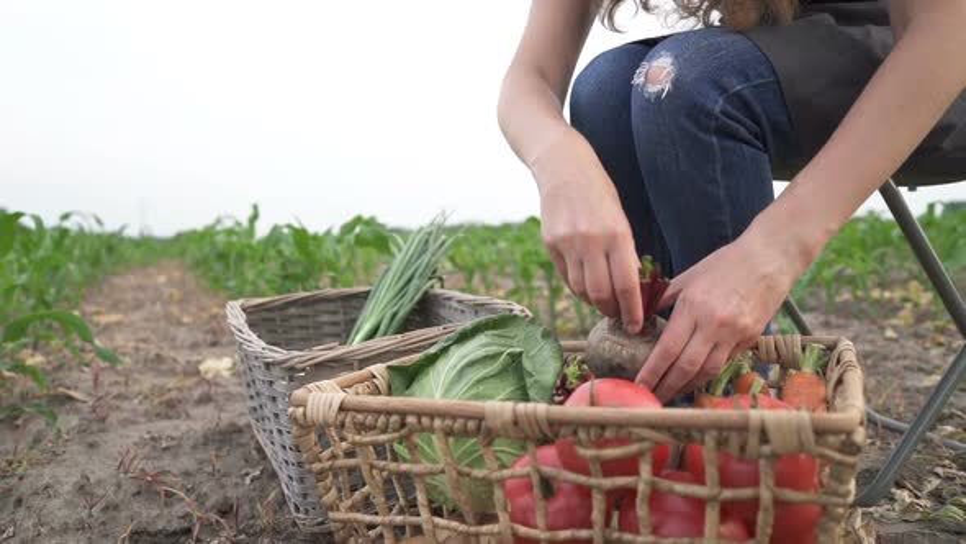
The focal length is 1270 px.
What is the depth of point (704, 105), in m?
1.288
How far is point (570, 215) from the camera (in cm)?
116.8
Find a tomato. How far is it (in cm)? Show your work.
Pixel: (621, 400)
Opposite edges: (609, 476), (613, 379)
Apparent size = sqrt((613 - 609)^2 + (476 - 379)^2) = 97 px
Actual size ≈ 8.3 cm
Depth = focal length * actual size / apparent size = 1270 * 8.3 / 97 = 108.7 cm
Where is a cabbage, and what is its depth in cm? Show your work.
Pixel: (482, 379)
Opposite edges: (428, 492), (521, 317)
Apparent size = sqrt((521 - 428)^2 + (492 - 317)^2) = 198 px
Actual size ≈ 19.6 cm
Depth = focal length * actual size / apparent size = 1270 * 19.6 / 198 = 125.7 cm
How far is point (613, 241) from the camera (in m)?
1.134
